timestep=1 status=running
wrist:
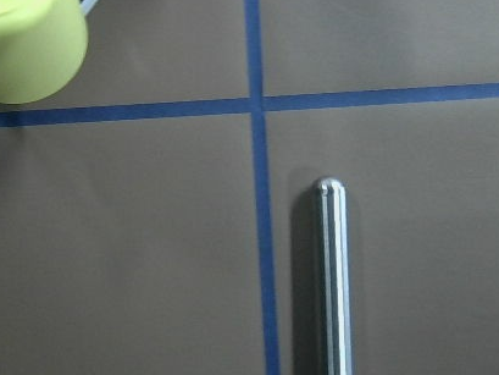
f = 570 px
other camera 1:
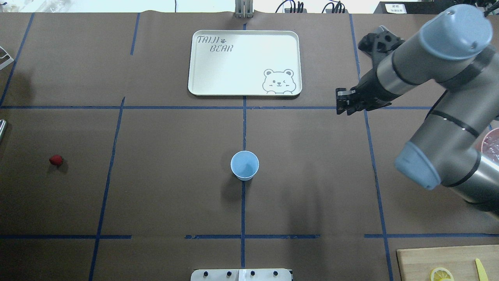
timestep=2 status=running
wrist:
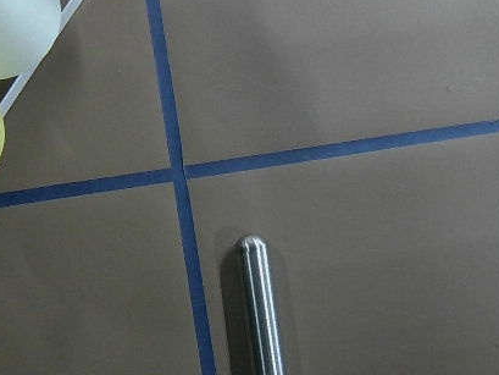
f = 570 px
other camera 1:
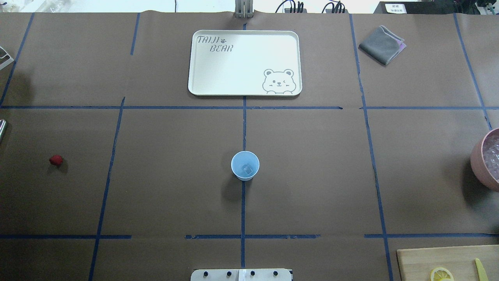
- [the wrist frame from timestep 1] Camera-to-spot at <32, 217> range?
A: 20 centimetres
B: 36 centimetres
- B: 36 centimetres
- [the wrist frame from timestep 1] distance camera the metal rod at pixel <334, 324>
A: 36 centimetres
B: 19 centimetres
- A: 36 centimetres
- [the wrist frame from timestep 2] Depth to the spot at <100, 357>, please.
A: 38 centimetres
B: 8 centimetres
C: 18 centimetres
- A: 38 centimetres
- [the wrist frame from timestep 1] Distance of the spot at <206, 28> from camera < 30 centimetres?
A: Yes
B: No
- B: No
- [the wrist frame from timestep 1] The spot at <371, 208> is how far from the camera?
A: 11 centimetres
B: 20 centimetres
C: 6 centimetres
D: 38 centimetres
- D: 38 centimetres
